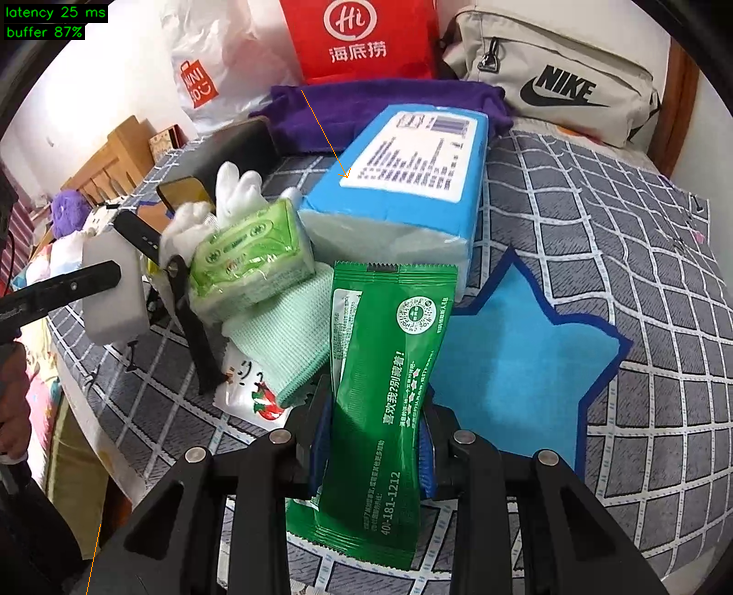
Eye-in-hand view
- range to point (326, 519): 81 mm
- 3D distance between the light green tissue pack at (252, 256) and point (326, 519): 123 mm
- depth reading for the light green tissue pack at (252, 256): 132 mm
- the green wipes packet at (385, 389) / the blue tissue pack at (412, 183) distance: 99 mm
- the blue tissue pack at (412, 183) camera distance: 131 mm
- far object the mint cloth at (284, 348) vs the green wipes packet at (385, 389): the mint cloth
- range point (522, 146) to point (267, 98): 417 mm
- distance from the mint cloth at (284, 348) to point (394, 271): 64 mm
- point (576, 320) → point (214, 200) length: 285 mm
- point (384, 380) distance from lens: 99 mm
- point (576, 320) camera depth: 131 mm
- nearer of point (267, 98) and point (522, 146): point (522, 146)
